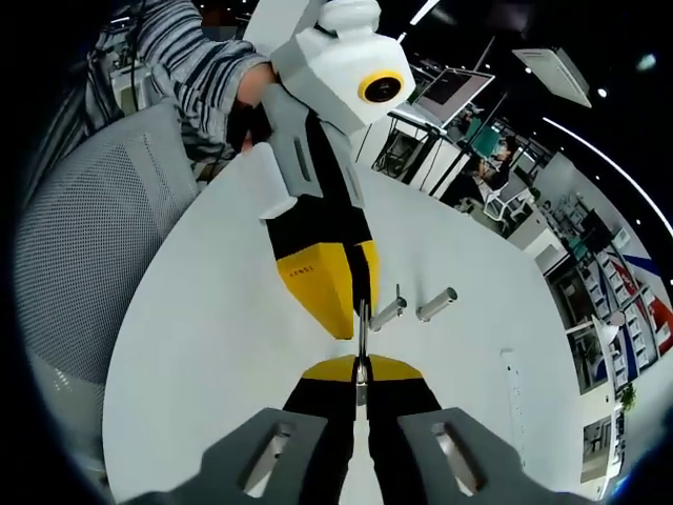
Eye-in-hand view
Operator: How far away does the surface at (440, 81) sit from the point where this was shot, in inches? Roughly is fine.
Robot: Estimated at 23 in.
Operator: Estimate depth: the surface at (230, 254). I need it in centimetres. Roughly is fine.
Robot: 24 cm from the camera.
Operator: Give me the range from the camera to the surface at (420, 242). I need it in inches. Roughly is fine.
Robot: Roughly 17 in.
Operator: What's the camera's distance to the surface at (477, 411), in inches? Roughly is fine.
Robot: 9 in.
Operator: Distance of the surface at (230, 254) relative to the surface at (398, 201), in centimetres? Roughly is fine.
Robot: I'd say 37 cm.
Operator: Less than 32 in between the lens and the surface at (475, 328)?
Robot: Yes.
